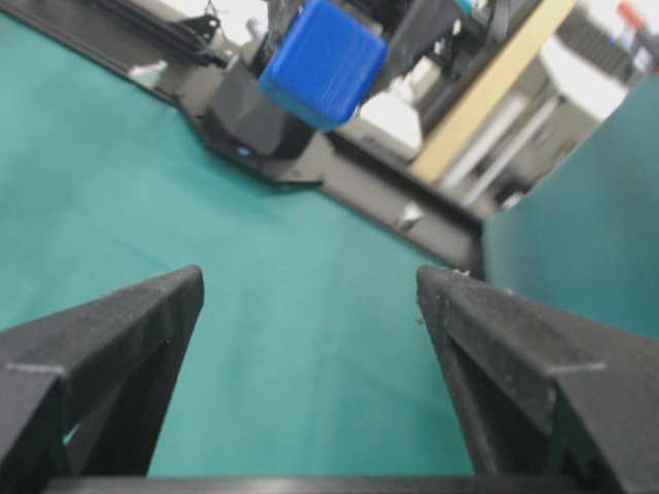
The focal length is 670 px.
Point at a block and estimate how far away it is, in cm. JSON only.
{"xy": [321, 61], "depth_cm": 27.7}
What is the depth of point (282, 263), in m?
0.652
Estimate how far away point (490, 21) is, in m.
0.339
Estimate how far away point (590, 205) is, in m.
0.747
